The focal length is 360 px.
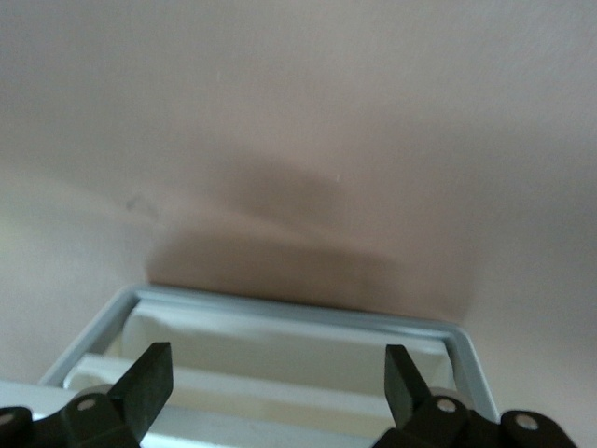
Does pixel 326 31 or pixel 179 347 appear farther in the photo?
pixel 179 347

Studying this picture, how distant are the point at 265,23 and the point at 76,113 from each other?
0.15 metres

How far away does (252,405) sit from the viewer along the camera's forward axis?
8.76 inches

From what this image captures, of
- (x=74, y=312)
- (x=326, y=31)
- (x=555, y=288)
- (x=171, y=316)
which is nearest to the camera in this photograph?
(x=326, y=31)

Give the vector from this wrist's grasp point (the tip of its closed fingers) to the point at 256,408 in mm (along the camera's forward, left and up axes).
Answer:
(59, 17, -50)

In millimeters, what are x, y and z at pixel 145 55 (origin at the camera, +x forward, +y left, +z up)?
(219, 95, 105)

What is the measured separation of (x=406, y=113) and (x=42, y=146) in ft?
0.84

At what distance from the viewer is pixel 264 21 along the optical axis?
0.654ft

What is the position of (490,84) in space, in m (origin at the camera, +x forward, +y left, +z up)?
(0.197, -0.104, 0.079)

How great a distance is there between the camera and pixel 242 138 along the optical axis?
0.24m

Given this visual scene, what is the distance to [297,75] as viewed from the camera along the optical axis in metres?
0.21

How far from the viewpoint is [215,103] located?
0.744ft

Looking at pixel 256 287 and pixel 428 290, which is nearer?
pixel 428 290

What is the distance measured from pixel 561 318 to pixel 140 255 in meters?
0.33

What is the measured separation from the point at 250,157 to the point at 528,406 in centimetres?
32.4

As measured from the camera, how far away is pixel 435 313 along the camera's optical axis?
0.932 ft

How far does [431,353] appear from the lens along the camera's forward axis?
27.1 centimetres

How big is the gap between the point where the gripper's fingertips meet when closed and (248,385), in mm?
72

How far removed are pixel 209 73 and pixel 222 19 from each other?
0.101ft

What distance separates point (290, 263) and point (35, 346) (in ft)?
1.06

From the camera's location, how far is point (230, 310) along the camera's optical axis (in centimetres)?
29.4

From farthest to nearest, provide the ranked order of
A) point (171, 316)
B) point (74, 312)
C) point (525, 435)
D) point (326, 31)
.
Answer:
1. point (74, 312)
2. point (171, 316)
3. point (326, 31)
4. point (525, 435)

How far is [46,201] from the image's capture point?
28.8 centimetres

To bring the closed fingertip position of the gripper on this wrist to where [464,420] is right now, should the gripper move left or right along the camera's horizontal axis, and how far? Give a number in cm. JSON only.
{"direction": "right", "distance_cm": 5.5}

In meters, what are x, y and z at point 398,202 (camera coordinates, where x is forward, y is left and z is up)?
(0.242, -0.065, 0.017)

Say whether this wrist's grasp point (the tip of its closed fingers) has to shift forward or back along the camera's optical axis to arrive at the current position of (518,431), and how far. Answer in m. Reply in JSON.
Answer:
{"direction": "back", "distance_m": 0.071}

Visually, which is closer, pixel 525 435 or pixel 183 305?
pixel 525 435
